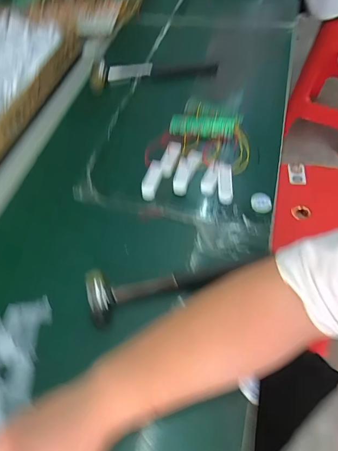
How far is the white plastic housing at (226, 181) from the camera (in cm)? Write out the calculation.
Opposite edges: (224, 163), (225, 205)
Actual size ≈ 6.2 cm
Apparent size = √((225 − 224)² + (205 − 163)²) = 42 px
Focal length ≈ 330 px
Depth = focal length × actual size ÷ apparent size = 330 × 6.2 ÷ 42 = 48.7 cm
